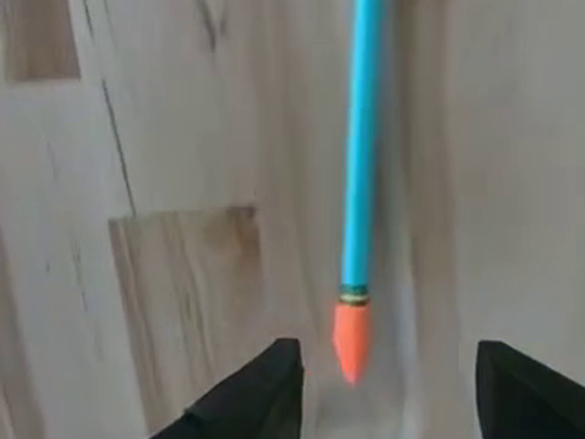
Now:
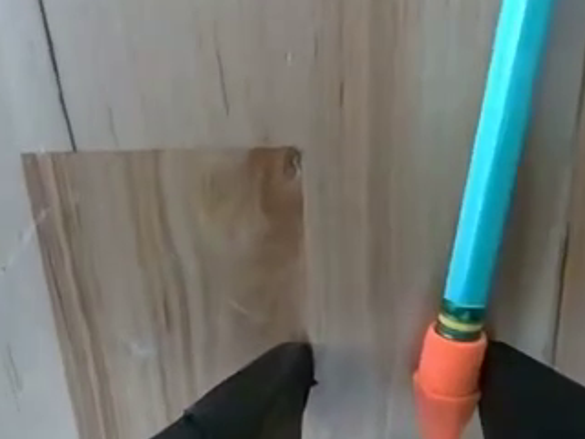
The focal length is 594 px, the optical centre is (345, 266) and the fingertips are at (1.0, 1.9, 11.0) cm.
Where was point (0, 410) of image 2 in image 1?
[94, 369]
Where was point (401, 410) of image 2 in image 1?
[331, 358]
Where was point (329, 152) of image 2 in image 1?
[271, 206]
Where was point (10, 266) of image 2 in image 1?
[100, 284]
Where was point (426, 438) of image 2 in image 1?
[344, 371]
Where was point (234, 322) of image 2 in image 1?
[226, 310]
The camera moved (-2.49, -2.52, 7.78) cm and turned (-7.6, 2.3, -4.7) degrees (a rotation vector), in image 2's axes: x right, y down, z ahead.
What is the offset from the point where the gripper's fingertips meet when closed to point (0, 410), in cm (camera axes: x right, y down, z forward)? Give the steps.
Same point in image 1: (94, 369)
Lens distortion: small
With the camera's turn undone = (94, 369) rotated by (7.6, -2.3, 4.7) degrees = (64, 269)
Disparity in y = 269 − 410 = -141 px
Pixels from centre = 269 − 266 = 3 px
Depth = (focal length × move down − pixels from centre × move ahead) ÷ disparity = (594 × (-2.52) − 3 × 7.78) ÷ (-141) = (-1496.88 − 23.34) ÷ (-141) = -1520.22 ÷ (-141) = 10.8 cm
Right of the camera = (x − centre x) × depth ÷ focal length = (0 − 345) × 10.8 ÷ 594 = -6.3 cm
Down from the camera = (y − centre y) × depth ÷ focal length = (410 − 266) × 10.8 ÷ 594 = 2.6 cm
Offset = (right, down, depth) − fingertips = (-6.3, 2.6, 10.8) − (1.0, 1.9, 11.0) = (-7.3, 0.7, -0.2) cm
Is that point where the fingertips would close? no
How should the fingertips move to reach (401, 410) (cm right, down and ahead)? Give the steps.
Same point in image 1: (331, 358)
Lens distortion: small
With the camera's turn undone = (331, 358) rotated by (7.6, -2.3, 4.7) degrees = (303, 276)
Disparity in y = 276 − 410 = -134 px
Pixels from centre = 276 − 266 = 10 px
Depth = (focal length × move down − pixels from centre × move ahead) ÷ disparity = (594 × (-2.52) − 10 × 7.78) ÷ (-134) = (-1496.88 − 77.8) ÷ (-134) = -1574.68 ÷ (-134) = 11.8 cm
Right of the camera = (x − centre x) × depth ÷ focal length = (401 − 345) × 11.8 ÷ 594 = 1.1 cm
Down from the camera = (y − centre y) × depth ÷ focal length = (410 − 266) × 11.8 ÷ 594 = 2.9 cm
Offset = (right, down, depth) − fingertips = (1.1, 2.9, 11.8) − (1.0, 1.9, 11.0) = (0.1, 1.0, 0.8) cm
Is that point where the fingertips would close? maybe
